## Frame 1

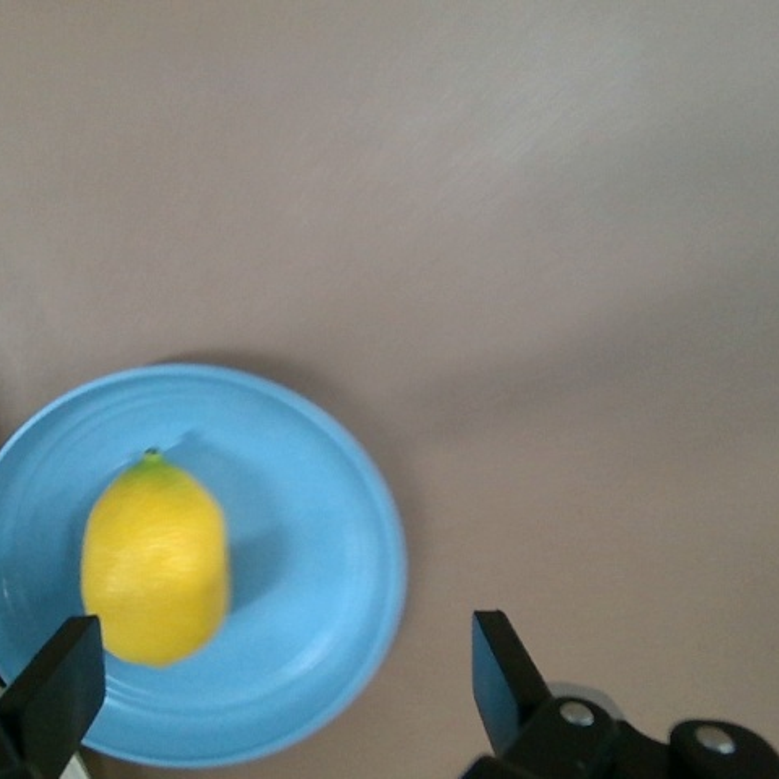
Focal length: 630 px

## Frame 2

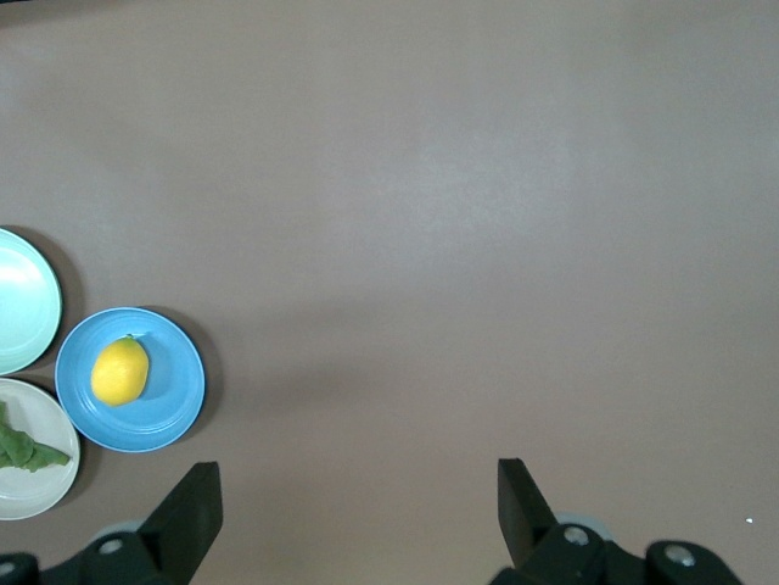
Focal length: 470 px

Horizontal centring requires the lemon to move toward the right.
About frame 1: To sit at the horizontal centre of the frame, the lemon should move right.
